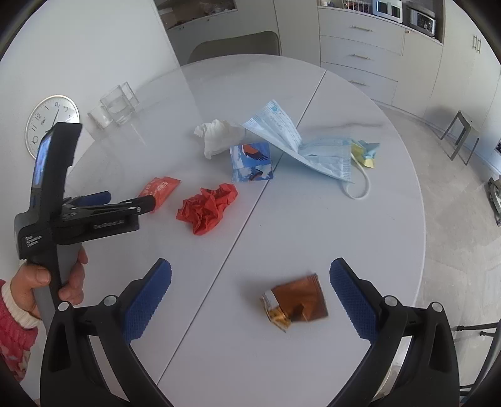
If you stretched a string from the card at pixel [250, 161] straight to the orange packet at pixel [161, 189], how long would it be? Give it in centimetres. Around 14.7 cm, point to point.
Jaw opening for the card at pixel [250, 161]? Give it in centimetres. Close to 5.0 cm.
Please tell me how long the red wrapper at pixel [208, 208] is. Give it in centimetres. It's about 7.1 cm long.
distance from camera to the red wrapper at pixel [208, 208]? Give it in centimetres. 21.7 cm from the camera.
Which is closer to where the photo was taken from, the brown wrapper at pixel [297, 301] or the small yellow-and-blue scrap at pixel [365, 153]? The brown wrapper is closest.
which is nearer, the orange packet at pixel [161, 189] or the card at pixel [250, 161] The card is closer.
